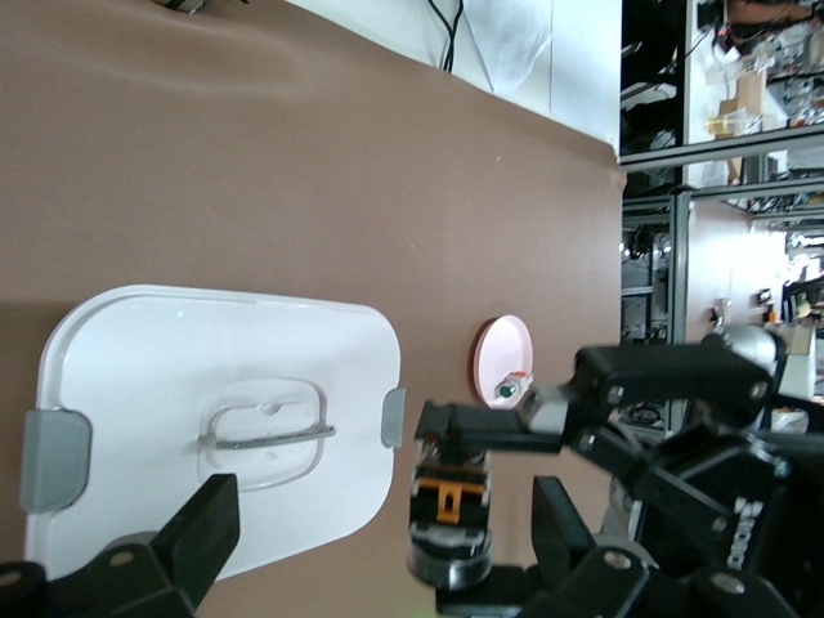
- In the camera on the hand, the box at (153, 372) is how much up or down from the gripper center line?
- The box is 0.2 cm up.
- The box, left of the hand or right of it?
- I'm going with left.
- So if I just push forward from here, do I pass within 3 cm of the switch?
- No.
